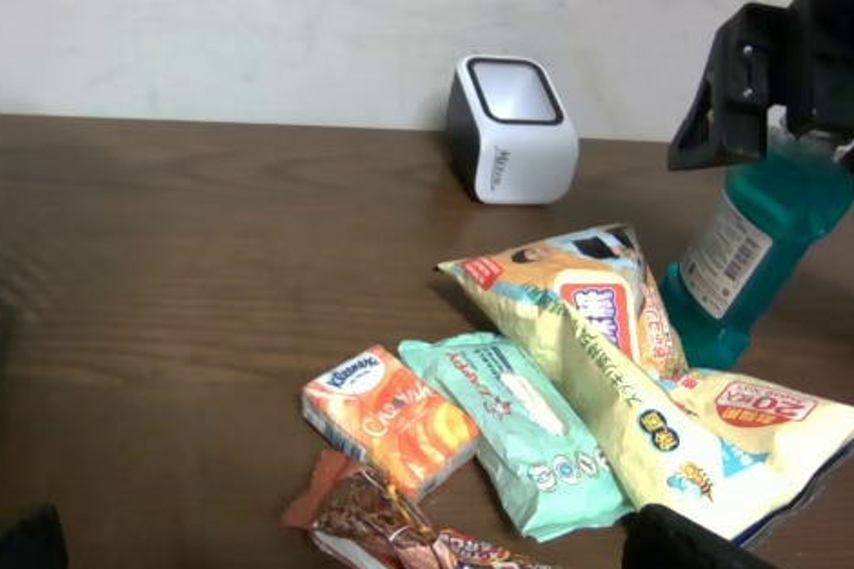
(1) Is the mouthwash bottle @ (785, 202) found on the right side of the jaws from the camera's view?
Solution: yes
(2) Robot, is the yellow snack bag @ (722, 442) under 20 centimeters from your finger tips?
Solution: no
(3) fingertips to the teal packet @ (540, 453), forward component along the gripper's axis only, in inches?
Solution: 5.7 inches
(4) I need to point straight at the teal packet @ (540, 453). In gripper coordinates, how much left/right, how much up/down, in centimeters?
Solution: 9.1 centimeters to the right, then 9.7 centimeters down
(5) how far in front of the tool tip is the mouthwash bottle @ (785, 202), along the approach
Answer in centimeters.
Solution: 21.8 centimeters
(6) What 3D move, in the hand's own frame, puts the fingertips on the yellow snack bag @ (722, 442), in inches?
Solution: 6.7 inches to the right, then 3.4 inches down, then 5.5 inches forward
